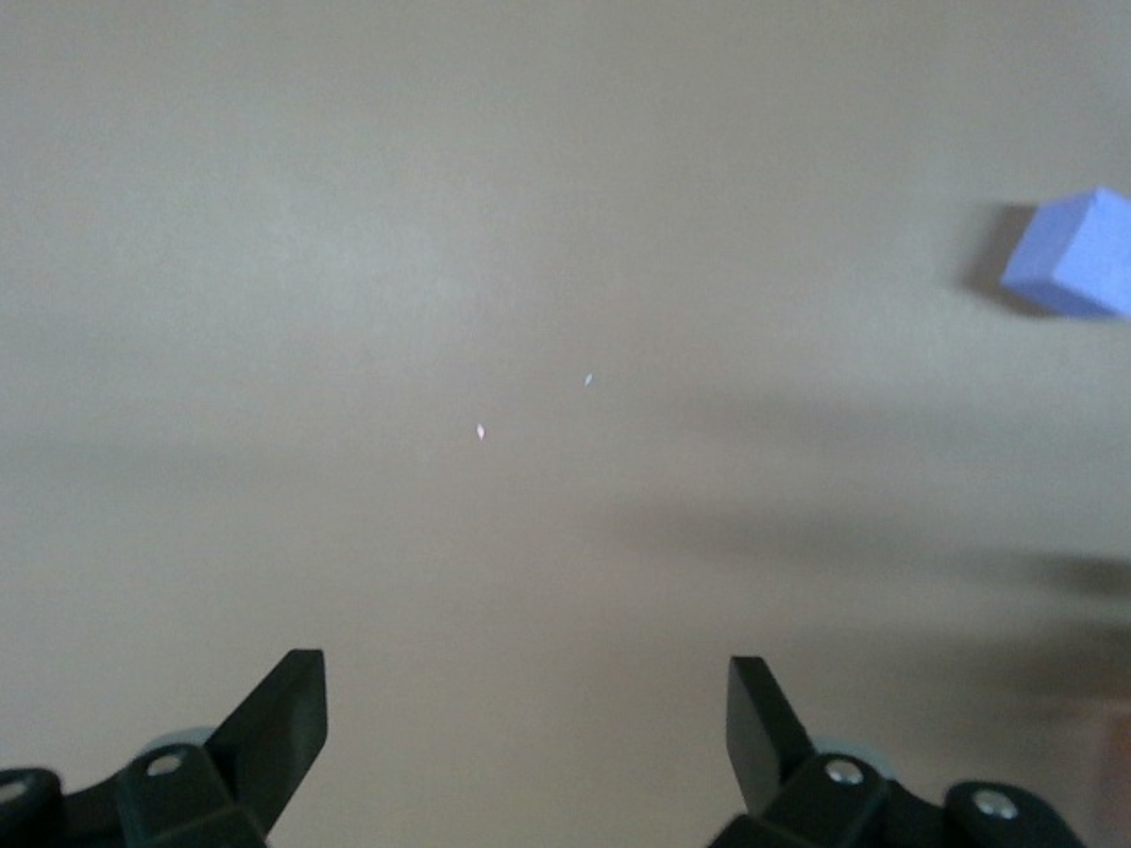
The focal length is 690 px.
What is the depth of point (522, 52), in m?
0.477
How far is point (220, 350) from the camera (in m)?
0.510
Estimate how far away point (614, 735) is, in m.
0.550
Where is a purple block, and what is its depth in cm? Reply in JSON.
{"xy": [1070, 264], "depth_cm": 43.5}
